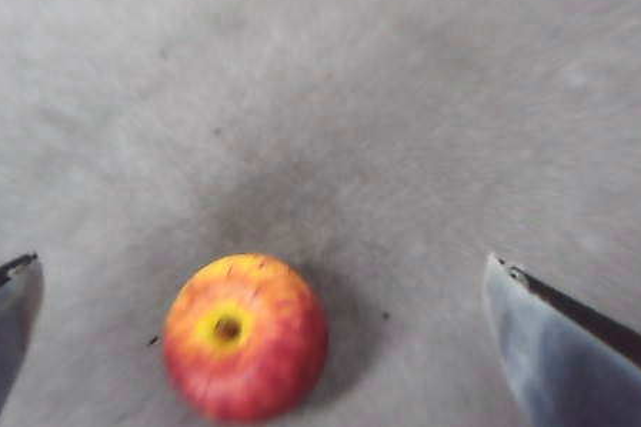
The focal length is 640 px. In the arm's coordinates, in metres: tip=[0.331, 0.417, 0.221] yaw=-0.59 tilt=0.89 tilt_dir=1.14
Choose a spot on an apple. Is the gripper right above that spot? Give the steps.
Apple: at (246, 336)
Going straight down, the gripper lands at: (353, 402)
Error right in the picture ~ -0.038 m
Error up in the picture ~ 0.018 m
Picture right, in the arm's axes = (cos(yaw), sin(yaw)) = (cos(-0.59), sin(-0.59)) = (0.831, -0.556)
Picture up, in the arm's axes = (-sin(yaw), cos(yaw)) = (0.556, 0.831)
Move = error right * picture right + error up * picture up = -0.038 * (0.831, -0.556) + 0.018 * (0.556, 0.831) = (-0.022, 0.036) m
New position = tip + move = (0.331, 0.417) + (-0.022, 0.036) = (0.309, 0.453) m
Length of the move = sqrt((-0.022)**2 + 0.036**2) = 0.042 m
Lined up (within 0.02 m)? 0.042 >= 0.02, so no
